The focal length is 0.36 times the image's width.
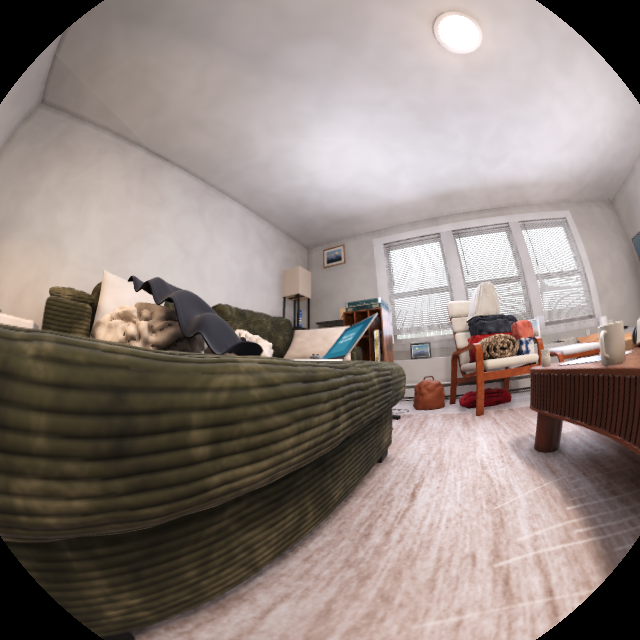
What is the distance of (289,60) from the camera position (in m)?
0.843

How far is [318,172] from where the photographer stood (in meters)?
2.043

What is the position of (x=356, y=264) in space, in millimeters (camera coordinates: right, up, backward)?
(516, 784, -3199)

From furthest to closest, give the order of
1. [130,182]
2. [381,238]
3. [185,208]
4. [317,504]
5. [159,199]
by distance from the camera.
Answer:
[381,238] > [185,208] > [159,199] > [130,182] > [317,504]

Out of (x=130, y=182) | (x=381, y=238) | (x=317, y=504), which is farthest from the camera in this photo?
(x=381, y=238)

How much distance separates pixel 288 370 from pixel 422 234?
304.5 centimetres

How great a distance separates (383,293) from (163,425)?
2.955 metres

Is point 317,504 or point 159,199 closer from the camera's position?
point 317,504

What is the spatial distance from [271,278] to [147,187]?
1.836 metres

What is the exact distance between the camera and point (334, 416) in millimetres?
354

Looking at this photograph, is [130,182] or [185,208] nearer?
[130,182]

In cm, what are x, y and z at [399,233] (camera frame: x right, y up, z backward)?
(108.7, 118.3, -290.6)

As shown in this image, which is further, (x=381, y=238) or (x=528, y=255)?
(x=381, y=238)

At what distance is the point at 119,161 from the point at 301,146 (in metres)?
1.685

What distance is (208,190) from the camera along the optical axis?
205.6cm

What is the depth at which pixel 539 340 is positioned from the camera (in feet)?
4.053

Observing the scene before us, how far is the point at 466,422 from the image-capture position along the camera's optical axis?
3.864 ft

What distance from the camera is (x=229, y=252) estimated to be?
7.572 feet

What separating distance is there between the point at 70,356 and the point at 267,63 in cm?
192.9

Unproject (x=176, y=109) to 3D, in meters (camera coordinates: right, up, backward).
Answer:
(-1.151, 1.689, -1.054)

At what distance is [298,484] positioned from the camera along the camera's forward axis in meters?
0.337

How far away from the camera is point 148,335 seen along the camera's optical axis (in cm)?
58.1

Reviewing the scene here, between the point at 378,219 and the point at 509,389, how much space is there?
259.3 cm
